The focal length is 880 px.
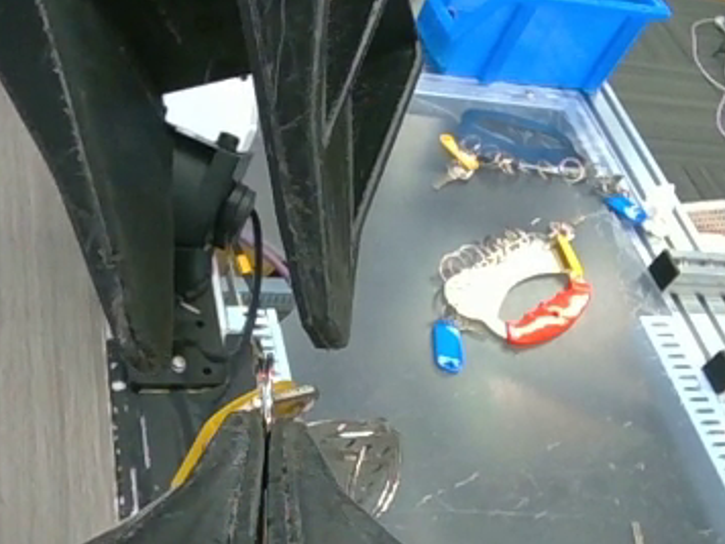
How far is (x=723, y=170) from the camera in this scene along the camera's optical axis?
2727 mm

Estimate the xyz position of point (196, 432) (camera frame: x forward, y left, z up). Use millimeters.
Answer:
(570, 110, -107)

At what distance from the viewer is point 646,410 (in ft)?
2.381

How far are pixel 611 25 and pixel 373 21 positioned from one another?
844mm

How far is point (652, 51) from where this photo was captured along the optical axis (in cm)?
314.2

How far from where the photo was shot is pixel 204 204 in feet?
1.752

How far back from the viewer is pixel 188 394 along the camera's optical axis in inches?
23.12

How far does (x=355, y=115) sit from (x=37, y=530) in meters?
0.397

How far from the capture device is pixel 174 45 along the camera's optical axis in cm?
20.0

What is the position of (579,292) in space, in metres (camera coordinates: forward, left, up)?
(0.782, -0.184, -0.019)

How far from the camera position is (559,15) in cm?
92.9

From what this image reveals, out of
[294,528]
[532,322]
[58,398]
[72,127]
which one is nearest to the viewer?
[294,528]

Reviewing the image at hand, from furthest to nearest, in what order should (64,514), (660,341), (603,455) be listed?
(660,341), (603,455), (64,514)

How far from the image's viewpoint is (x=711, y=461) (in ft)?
2.337

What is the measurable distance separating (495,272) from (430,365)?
130mm

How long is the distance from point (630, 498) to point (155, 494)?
1.147 feet

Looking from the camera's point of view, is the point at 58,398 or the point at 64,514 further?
the point at 58,398

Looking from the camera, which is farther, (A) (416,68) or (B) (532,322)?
(B) (532,322)

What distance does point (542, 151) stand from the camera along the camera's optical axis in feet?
3.027

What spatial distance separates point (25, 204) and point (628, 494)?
0.499m

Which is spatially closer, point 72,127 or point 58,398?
point 72,127

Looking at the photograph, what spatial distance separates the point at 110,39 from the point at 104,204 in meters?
0.043

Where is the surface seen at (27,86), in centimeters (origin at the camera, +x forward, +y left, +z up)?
(15.6, 6.1, 3.3)
